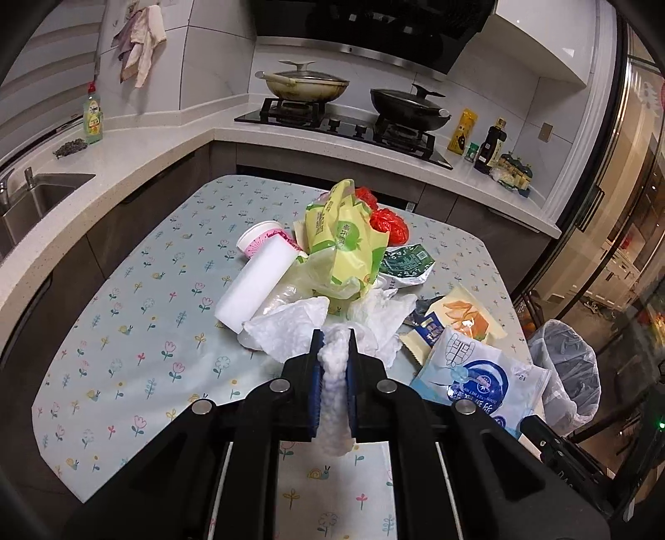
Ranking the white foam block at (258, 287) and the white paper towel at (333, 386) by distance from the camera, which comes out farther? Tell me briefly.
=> Farther: the white foam block
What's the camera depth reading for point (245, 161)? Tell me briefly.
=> About 720 mm.
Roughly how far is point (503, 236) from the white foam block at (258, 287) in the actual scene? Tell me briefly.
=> ~911 mm
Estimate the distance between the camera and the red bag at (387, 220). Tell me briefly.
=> Close to 431 mm.
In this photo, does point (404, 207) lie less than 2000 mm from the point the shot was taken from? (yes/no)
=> Yes.
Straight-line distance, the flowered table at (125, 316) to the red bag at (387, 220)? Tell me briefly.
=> ~431 mm
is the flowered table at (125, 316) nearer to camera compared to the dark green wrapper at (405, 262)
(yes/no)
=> Yes.
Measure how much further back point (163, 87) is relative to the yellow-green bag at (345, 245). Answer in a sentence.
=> I'd say 216 mm.
